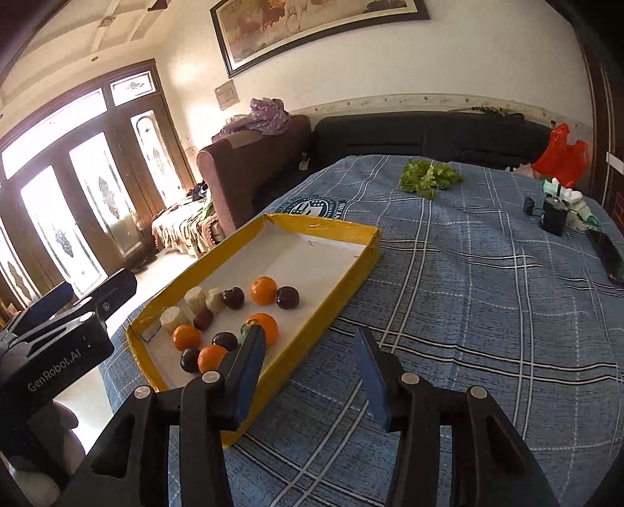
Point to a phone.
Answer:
[608, 254]

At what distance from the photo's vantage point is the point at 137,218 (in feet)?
8.007

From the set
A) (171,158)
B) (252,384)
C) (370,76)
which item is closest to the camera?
(252,384)

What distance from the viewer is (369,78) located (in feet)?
4.160

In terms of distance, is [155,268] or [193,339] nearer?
[193,339]

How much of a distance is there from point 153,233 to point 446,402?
116.34 inches

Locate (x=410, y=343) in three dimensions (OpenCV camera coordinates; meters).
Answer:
(0.101, 0.072, 0.213)

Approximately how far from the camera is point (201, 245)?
180.2 cm

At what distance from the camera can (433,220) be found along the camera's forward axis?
1.180ft

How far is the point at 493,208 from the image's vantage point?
0.335 meters

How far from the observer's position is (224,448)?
0.159m

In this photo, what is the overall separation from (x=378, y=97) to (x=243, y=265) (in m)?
1.670

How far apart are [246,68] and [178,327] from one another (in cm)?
241.4

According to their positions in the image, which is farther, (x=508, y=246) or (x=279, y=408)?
(x=508, y=246)

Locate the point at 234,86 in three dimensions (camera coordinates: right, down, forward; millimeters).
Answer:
(-740, -1844, 1809)

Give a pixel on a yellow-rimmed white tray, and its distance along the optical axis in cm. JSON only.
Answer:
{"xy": [351, 273], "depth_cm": 25.8}

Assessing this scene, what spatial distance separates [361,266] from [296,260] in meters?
0.119

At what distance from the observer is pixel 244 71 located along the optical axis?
1641mm

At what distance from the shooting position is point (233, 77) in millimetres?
1731
